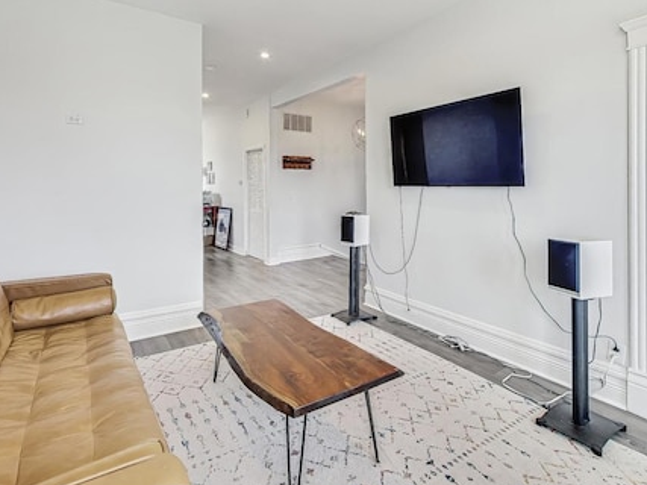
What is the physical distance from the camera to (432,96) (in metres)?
3.35

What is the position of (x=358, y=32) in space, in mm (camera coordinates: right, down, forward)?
(304, -1950, 3583)

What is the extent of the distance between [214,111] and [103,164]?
4.67 m

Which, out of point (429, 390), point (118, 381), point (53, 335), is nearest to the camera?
point (118, 381)

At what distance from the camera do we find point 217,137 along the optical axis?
752cm

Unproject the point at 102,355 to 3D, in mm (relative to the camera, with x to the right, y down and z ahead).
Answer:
(-1089, 549, 1850)

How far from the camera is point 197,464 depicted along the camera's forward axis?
5.93 ft

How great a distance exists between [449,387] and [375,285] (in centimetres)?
162

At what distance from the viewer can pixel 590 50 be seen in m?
2.44

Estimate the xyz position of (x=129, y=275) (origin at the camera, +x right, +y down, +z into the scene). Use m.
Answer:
(-1.65, 0.27, 3.18)

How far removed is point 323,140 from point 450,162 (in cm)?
397

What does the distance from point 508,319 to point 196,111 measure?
119 inches

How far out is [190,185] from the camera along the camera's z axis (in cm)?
342

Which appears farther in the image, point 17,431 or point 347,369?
point 347,369

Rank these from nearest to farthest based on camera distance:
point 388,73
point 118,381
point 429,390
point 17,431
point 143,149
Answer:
1. point 17,431
2. point 118,381
3. point 429,390
4. point 143,149
5. point 388,73

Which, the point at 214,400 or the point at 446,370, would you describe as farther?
the point at 446,370

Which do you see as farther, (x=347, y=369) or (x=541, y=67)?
(x=541, y=67)

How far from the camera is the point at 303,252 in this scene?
673 cm

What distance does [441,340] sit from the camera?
338 centimetres

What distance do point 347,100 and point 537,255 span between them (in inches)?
187

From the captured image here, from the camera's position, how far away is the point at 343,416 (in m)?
2.23

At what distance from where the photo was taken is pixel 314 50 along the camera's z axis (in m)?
4.05

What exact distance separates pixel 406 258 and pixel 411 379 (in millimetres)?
1313
